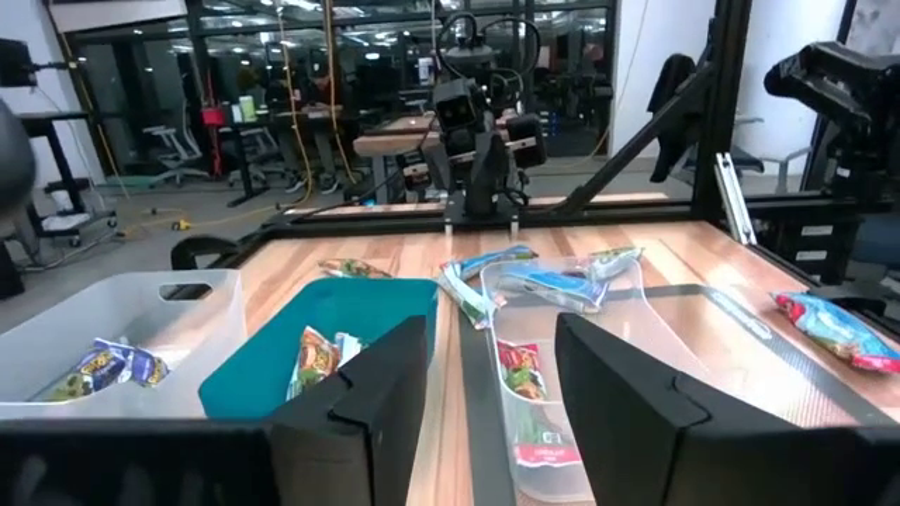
jaw tip to the wrapper @ (x=836, y=329) distance: 43.3 centimeters
